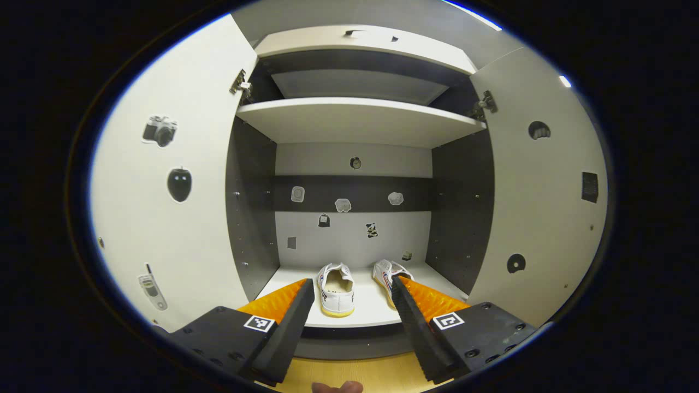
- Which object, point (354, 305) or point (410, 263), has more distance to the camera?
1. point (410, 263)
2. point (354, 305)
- 1
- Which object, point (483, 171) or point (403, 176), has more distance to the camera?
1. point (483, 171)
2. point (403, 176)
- 2
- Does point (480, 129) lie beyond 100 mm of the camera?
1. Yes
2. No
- 1
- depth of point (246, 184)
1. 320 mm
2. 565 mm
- 1
